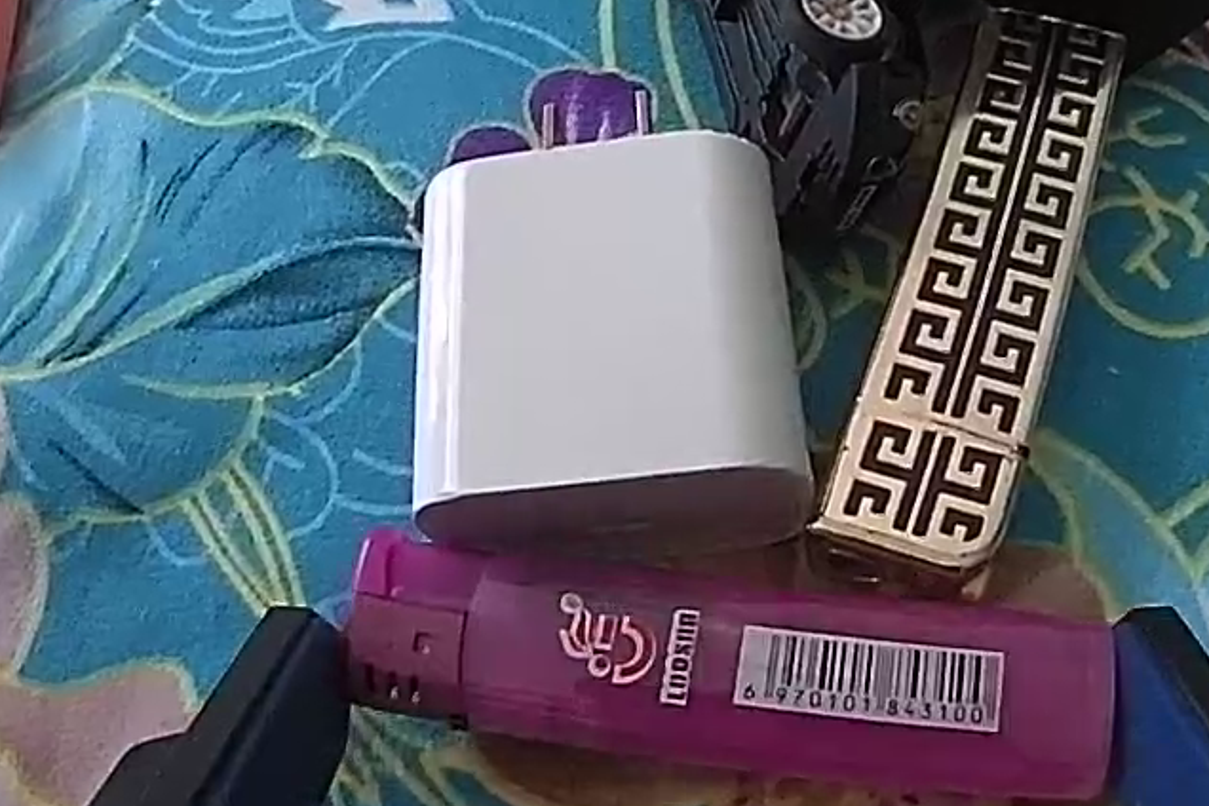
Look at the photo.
Toward the white charger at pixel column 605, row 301, the magenta lighter must move in the image in this vertical direction: up.
Which way the white charger moves to reach the magenta lighter, left or right in the image: right.
